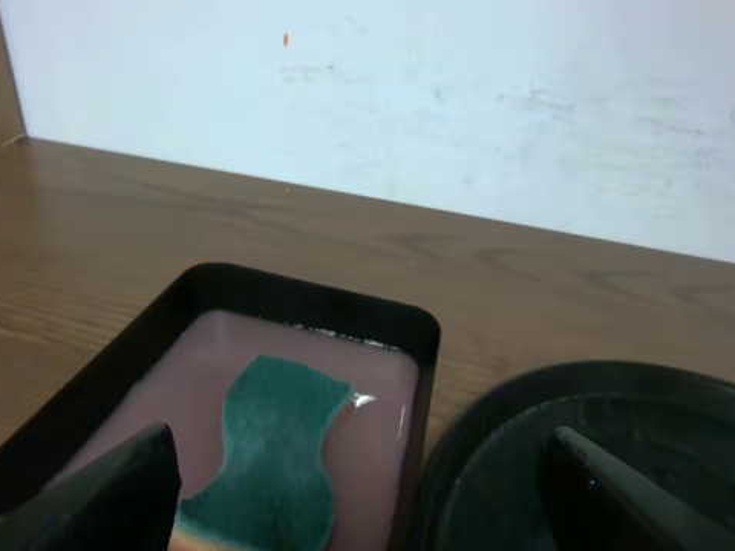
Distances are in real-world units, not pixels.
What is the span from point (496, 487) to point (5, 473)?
24.6cm

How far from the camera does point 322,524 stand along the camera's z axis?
22.5 cm

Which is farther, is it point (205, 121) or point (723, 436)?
point (205, 121)

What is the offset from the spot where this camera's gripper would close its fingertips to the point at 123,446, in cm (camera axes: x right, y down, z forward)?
(-3.7, -0.7, -1.6)

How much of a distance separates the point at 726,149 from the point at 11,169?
2.613 feet

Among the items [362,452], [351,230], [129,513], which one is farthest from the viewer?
[351,230]

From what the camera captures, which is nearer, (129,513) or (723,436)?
(129,513)

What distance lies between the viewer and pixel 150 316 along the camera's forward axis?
0.319 metres

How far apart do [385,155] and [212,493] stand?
0.437m

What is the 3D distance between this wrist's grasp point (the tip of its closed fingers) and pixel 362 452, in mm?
206

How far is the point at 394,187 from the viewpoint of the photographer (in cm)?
59.8

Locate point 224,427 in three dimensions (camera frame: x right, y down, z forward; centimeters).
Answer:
(-7.7, 8.2, 26.7)

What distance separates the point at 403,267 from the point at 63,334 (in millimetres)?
289

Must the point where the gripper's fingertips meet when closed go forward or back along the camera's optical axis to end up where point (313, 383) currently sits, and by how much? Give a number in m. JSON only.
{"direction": "forward", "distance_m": 0.196}

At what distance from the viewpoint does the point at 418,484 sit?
0.262 m

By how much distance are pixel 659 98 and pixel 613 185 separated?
99 mm

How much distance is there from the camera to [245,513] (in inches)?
8.59

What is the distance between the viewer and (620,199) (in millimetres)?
573

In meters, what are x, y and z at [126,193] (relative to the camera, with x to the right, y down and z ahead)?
(-0.268, -0.091, 0.547)

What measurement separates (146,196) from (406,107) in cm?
30.4

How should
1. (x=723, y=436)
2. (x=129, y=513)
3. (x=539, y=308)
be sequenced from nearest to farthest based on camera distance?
(x=129, y=513), (x=723, y=436), (x=539, y=308)

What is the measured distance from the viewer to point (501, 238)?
564mm

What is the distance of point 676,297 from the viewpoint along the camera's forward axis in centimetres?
49.9

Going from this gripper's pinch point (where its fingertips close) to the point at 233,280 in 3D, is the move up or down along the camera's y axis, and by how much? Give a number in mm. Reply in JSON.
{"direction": "up", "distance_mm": 30}

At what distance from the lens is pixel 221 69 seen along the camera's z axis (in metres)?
0.552

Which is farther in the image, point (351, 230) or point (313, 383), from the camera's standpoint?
point (351, 230)

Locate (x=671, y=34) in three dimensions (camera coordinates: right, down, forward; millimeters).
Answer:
(296, -235, 484)
